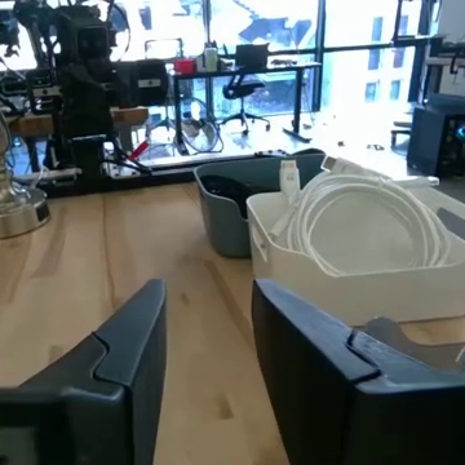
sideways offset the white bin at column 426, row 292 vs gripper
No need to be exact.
Right: 8 in
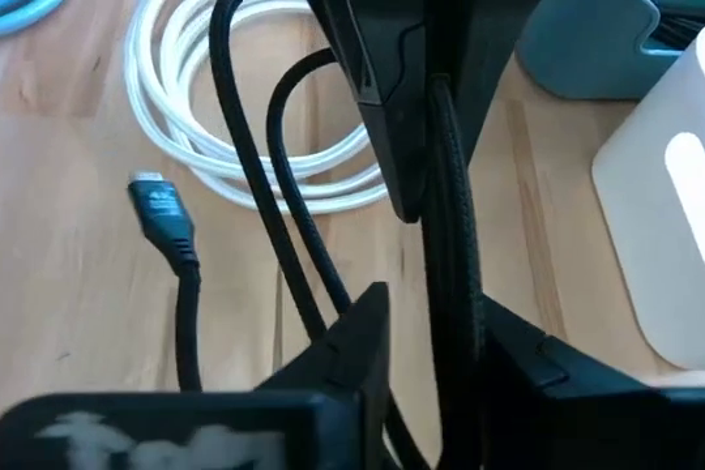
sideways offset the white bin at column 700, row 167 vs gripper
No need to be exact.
Right: 4 in
